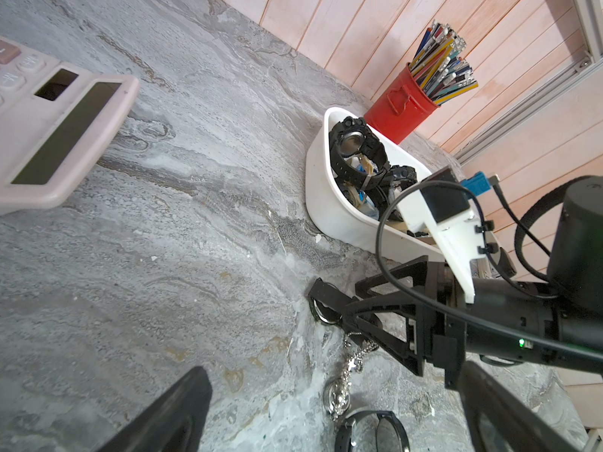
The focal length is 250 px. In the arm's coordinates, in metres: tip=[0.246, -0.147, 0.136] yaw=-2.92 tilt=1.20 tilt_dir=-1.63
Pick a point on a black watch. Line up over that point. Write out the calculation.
Black watch: at (374, 434)
Spot straight below the gripper: (230, 401)
Error right in the image ≈ 0.136 m
Error up in the image ≈ -0.017 m
Image right, in the arm's axes = (cos(yaw), sin(yaw)) = (cos(-2.92), sin(-2.92)) = (-0.976, -0.220)
Image up, in the arm's axes = (-sin(yaw), cos(yaw)) = (0.220, -0.976)
Move = error right × image right + error up × image up = 0.136 × (-0.976, -0.220) + (-0.017) × (0.220, -0.976) = (-0.136, -0.013) m
Goal = tip + move = (0.246, -0.147) + (-0.136, -0.013) = (0.110, -0.160) m
Distance to move = √((-0.136)² + (-0.013)²) = 0.137 m
Already lined up (within 0.02 m)? 0.137 ≥ 0.02, so no
